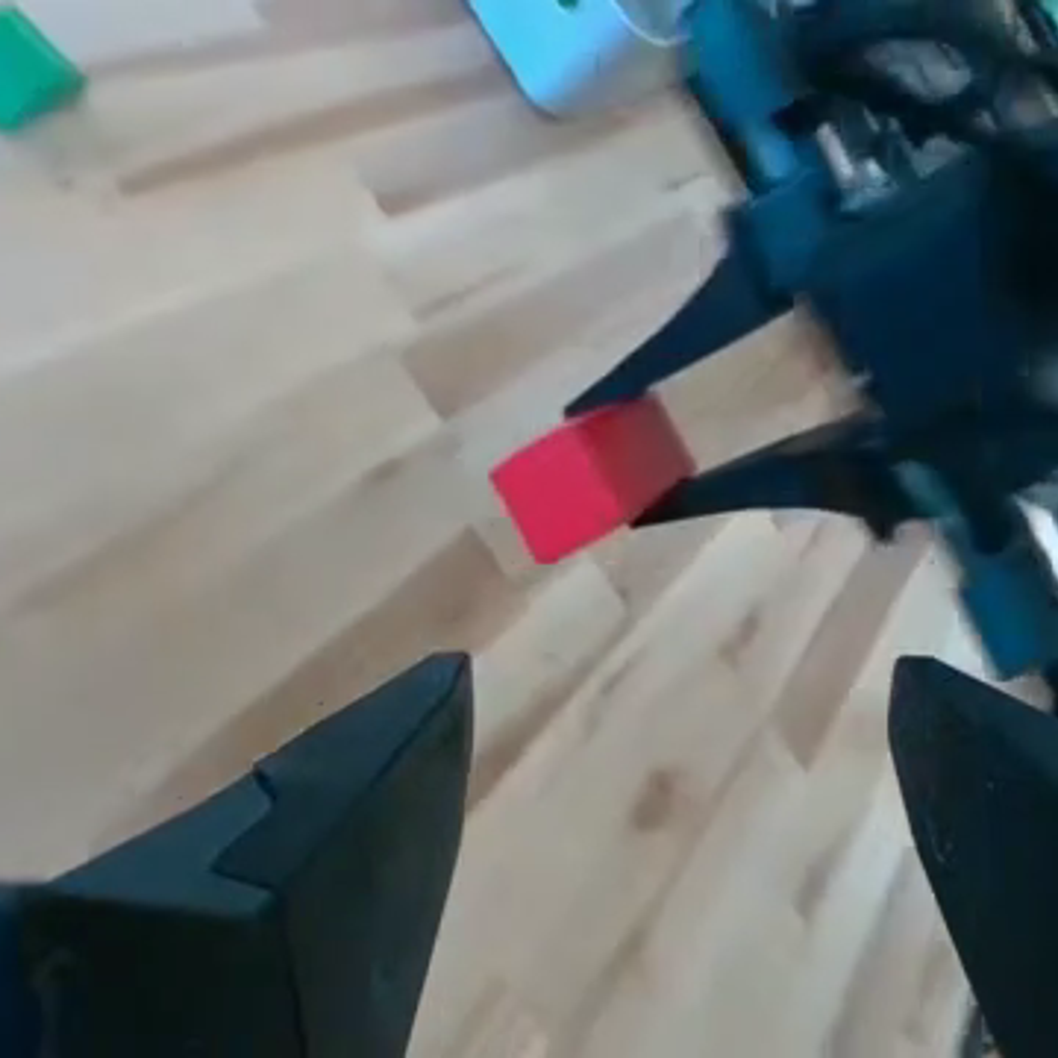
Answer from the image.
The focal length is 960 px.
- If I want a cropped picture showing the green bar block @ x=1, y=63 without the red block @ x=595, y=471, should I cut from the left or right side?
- right
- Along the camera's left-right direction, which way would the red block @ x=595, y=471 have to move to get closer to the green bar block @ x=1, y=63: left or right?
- left
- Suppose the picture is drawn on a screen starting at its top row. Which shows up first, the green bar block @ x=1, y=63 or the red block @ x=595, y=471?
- the green bar block
